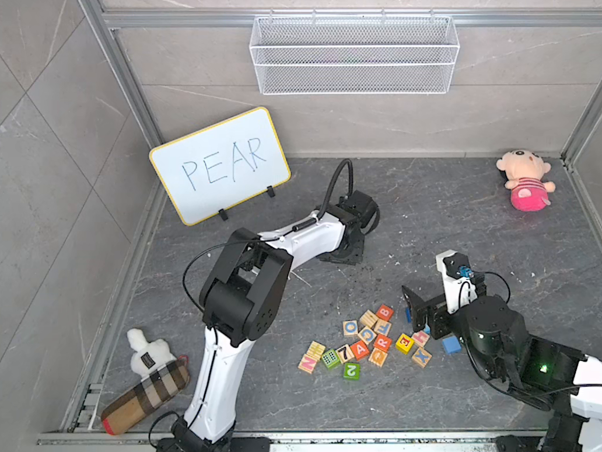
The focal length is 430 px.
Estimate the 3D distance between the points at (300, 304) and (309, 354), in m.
0.119
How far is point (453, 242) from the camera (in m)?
1.050
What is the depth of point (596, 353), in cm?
88.6
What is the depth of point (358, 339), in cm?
88.8
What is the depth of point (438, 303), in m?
0.670
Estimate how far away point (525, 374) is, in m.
0.574
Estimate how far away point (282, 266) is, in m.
0.553
